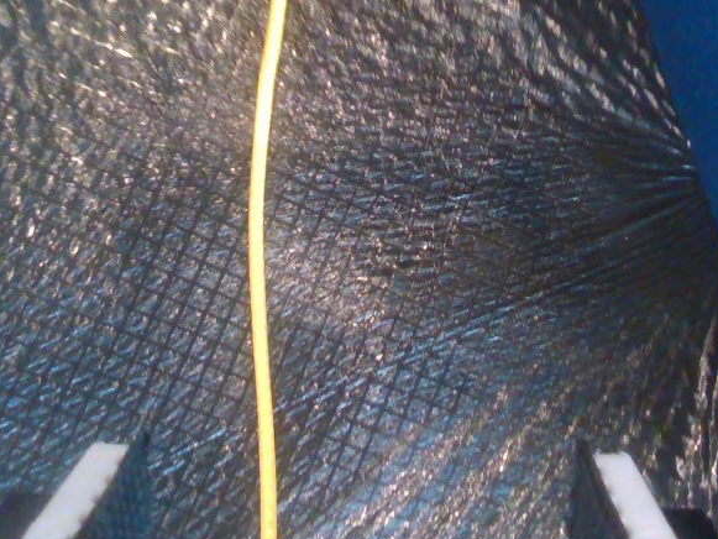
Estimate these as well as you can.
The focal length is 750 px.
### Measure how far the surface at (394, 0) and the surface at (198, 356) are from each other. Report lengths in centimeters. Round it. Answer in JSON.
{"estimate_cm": 16}

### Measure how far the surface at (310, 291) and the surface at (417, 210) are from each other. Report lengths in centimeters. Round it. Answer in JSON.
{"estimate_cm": 6}

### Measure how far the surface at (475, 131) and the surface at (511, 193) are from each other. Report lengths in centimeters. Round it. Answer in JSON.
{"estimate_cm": 3}

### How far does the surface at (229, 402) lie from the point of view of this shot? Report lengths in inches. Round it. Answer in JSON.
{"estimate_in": 12}

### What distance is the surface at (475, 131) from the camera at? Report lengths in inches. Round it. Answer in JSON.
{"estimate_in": 12}

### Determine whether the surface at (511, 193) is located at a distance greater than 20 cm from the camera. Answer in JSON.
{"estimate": true}

